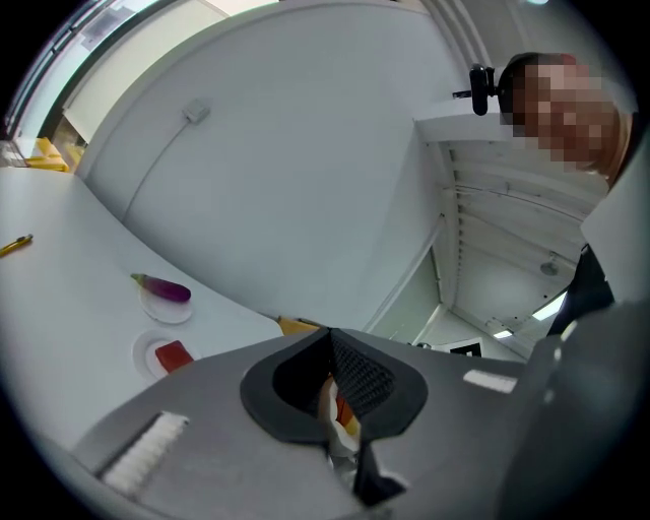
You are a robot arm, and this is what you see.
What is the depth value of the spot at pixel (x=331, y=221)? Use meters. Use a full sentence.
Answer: Along the camera's viewing axis, the spot at pixel (x=331, y=221) is 0.836 m out.
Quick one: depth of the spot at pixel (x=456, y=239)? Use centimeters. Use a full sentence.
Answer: The spot at pixel (x=456, y=239) lies at roughly 180.9 cm from the camera.
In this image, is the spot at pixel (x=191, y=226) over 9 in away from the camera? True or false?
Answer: true
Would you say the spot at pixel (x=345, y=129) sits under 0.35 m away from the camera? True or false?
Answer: false
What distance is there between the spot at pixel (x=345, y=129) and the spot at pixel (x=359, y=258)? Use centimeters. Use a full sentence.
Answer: The straight-line distance between the spot at pixel (x=345, y=129) and the spot at pixel (x=359, y=258) is 80.0 cm.
